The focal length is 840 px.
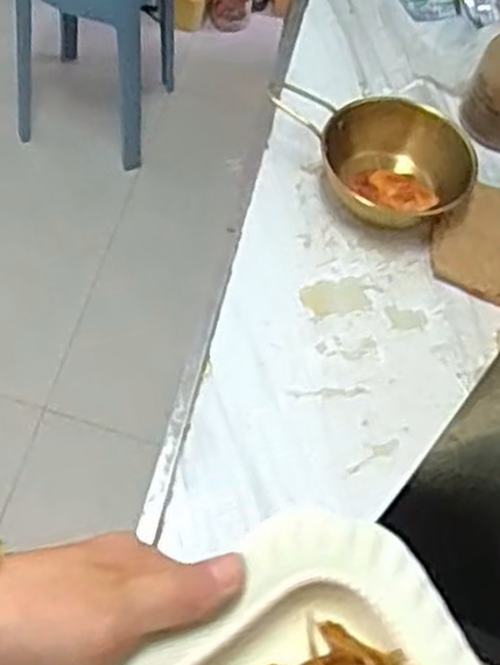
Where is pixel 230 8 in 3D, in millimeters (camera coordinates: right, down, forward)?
(-43, -809, 2020)

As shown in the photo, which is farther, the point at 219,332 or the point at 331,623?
the point at 219,332

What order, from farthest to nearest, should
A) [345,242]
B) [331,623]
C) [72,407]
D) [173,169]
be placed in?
[173,169] → [72,407] → [345,242] → [331,623]

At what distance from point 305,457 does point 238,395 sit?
0.069m

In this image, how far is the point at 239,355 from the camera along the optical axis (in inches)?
28.06

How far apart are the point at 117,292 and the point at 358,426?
3.418 feet

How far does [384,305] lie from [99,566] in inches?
18.37

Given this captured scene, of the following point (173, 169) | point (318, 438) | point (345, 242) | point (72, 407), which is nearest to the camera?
point (318, 438)

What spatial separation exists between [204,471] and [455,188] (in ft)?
1.167

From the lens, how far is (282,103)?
0.820 m

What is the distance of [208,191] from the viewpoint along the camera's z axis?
1.658 metres

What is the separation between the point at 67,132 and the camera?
1.790 meters

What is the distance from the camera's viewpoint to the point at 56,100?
1812 mm

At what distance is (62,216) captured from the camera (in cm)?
177.5

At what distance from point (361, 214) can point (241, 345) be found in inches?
7.39

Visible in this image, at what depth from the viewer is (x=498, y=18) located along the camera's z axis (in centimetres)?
92.5

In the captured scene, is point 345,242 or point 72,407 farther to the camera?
point 72,407

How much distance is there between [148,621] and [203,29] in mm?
1903

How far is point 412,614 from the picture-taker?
15.46 inches

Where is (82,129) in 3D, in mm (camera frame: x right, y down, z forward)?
(-368, -444, 1788)

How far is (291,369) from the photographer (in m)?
0.716

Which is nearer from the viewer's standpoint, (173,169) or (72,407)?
(72,407)

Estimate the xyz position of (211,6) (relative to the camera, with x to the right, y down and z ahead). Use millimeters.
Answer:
(-89, -811, 2005)
